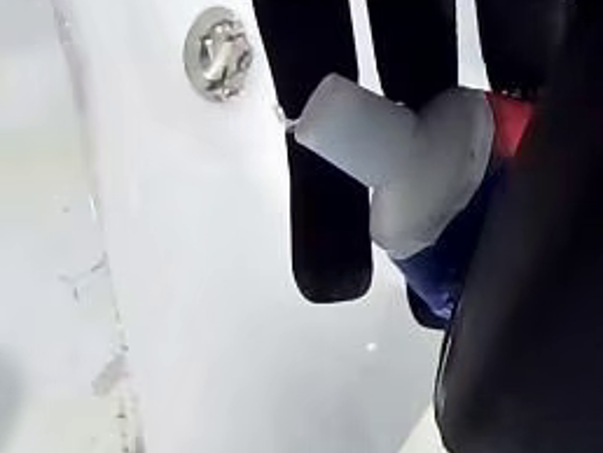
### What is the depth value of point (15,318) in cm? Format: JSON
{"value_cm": 25.2}

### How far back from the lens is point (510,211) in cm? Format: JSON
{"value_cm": 6.7}

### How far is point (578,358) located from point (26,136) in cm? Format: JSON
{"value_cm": 20.7}

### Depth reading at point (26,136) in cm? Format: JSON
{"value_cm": 23.9}

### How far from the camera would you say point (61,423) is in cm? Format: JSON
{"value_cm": 27.7}

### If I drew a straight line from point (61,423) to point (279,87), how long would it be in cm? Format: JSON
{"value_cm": 18.0}

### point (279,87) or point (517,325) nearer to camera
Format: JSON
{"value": "point (517,325)"}

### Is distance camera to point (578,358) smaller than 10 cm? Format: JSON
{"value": true}

